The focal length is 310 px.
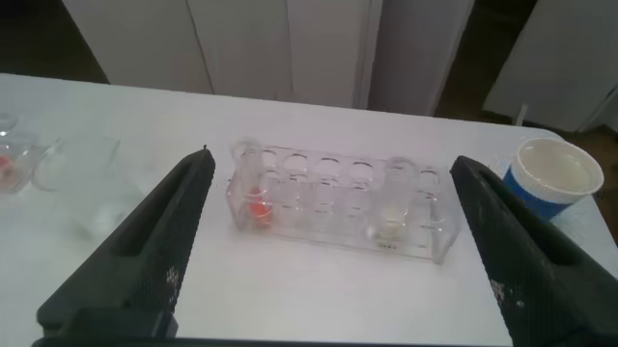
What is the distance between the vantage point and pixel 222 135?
1.555 feet

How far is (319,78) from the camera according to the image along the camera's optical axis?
114.5 cm

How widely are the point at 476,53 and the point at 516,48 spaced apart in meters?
0.656

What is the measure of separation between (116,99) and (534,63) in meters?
1.462

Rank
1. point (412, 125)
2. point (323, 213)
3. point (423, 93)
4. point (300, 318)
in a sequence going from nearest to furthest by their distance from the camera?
point (300, 318)
point (323, 213)
point (412, 125)
point (423, 93)

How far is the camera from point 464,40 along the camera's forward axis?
1.910 metres

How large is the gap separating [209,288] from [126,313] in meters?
0.292

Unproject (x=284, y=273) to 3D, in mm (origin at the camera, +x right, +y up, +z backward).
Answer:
(-24, -105, -341)

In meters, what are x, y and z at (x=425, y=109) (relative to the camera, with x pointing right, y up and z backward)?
(0.442, 0.252, -1.164)

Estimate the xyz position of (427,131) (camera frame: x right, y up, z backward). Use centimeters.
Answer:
(18.2, 6.9, -47.1)

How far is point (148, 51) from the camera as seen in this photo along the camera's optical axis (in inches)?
49.49

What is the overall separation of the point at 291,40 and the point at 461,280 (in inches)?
40.29

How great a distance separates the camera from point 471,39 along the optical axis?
6.319 feet

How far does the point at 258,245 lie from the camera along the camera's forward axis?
36.2 cm

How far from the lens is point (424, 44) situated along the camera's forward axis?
1.012 m

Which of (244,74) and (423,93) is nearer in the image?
(423,93)

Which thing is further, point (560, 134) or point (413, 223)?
point (560, 134)

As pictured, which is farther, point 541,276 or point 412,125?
point 412,125

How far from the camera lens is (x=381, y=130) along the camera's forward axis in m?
0.475

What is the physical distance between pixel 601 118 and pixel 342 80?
3.878 ft

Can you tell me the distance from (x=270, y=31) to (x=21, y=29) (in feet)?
7.837

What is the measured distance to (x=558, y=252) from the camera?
0.257 feet

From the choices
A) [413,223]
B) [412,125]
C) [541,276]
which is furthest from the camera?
[412,125]
